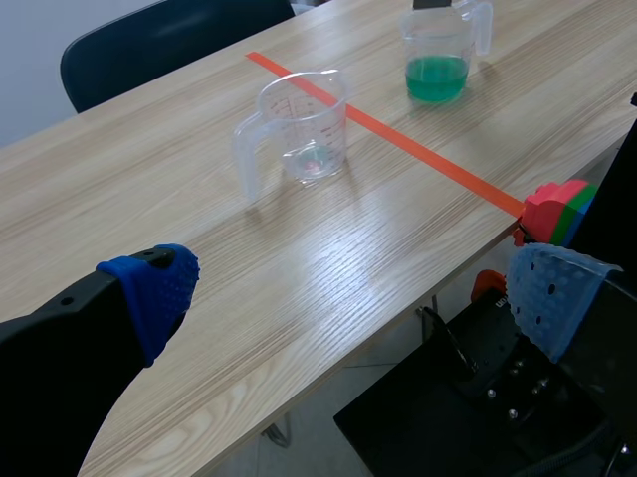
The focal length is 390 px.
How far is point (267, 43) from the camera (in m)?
0.684
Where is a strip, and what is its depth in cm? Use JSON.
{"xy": [481, 188], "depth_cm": 38.9}
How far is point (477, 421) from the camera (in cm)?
45.2
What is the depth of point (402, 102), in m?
0.505
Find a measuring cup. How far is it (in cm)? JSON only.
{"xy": [304, 124], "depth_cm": 37.0}
